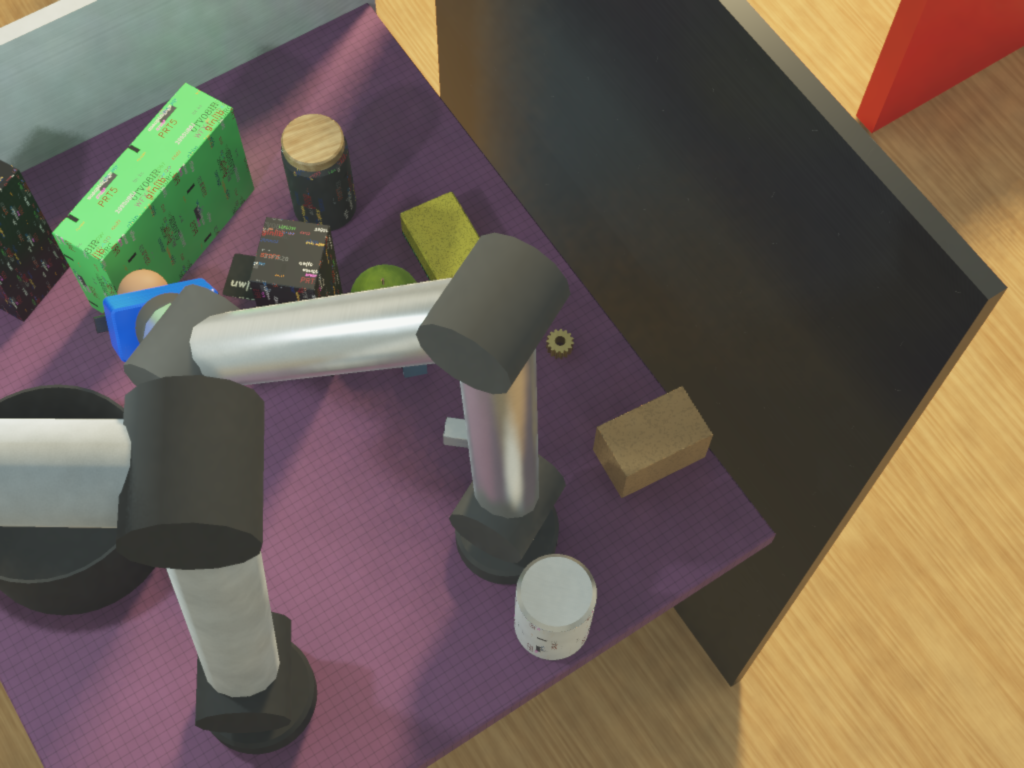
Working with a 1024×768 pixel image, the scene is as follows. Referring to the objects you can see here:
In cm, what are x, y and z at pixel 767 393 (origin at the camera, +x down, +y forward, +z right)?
(1.0, 154.0, 27.9)

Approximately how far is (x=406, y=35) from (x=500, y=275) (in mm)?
1925

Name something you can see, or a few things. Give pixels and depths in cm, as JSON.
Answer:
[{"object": "can", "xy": [554, 606], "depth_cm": 128.3}, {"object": "box", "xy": [159, 198], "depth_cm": 142.1}]

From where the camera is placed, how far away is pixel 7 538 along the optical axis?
1414 millimetres

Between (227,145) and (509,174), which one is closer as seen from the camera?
(227,145)

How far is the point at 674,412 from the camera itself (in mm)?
1422

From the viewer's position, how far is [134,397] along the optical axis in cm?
82.8

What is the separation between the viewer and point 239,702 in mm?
1213

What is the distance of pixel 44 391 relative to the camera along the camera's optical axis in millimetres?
1370

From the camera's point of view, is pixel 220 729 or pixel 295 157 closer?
pixel 220 729

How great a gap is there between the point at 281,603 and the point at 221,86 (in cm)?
63.8

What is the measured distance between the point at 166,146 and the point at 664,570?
2.180ft

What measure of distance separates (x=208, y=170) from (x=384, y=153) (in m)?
0.227

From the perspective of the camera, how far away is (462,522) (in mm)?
1316

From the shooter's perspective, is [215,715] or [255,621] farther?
[215,715]

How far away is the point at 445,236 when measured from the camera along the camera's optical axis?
1.531 meters

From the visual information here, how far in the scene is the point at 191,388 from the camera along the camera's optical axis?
0.817 metres

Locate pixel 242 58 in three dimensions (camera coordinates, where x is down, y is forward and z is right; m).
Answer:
(-0.385, 1.667, -0.319)
